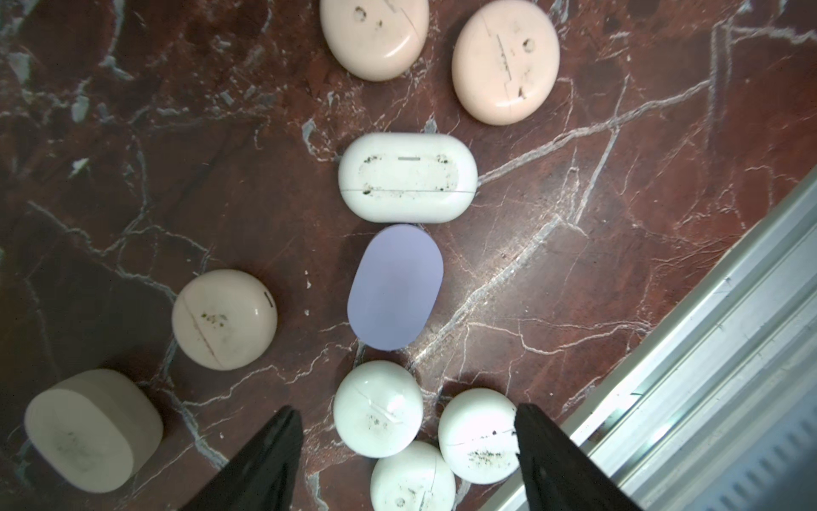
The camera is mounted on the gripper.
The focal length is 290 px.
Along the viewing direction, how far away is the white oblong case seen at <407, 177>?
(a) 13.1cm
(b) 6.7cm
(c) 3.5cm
a
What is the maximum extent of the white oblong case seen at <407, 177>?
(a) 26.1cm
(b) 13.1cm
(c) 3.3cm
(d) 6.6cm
d
